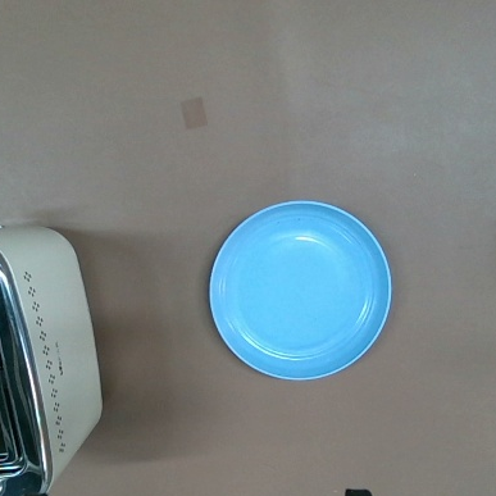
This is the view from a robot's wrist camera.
i need the depth for the blue plate seen at (300, 274)
Answer:
about 555 millimeters
How much is the width of the blue plate seen at (300, 274)?
Answer:
about 197 millimeters
